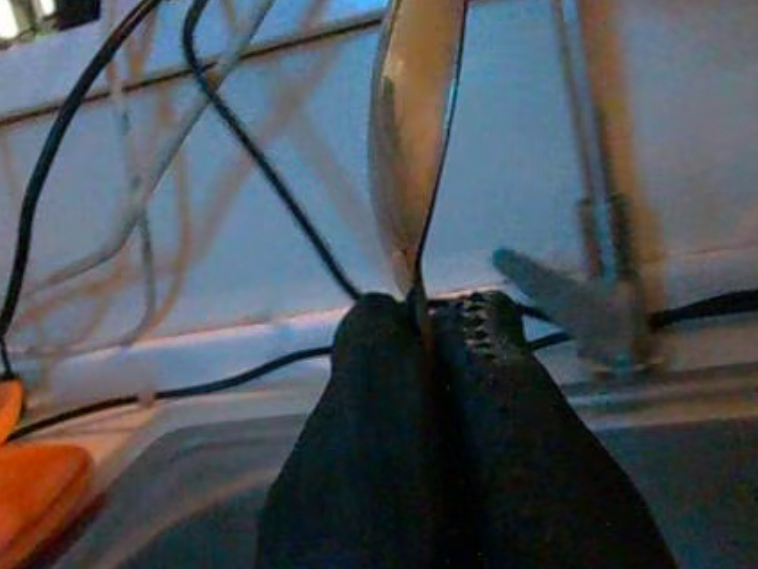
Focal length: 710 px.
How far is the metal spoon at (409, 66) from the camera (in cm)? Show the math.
True size ≈ 1.2 cm
Edge pixels: (377, 61), (456, 74)
Size in pixels = √((456 - 377)² + (74 - 61)²) = 80 px
Distance = focal length × true size / size in pixels = 710 × 1.2 / 80 = 10.7 cm
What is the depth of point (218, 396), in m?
0.447
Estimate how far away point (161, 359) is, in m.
0.473
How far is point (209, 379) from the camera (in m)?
0.461
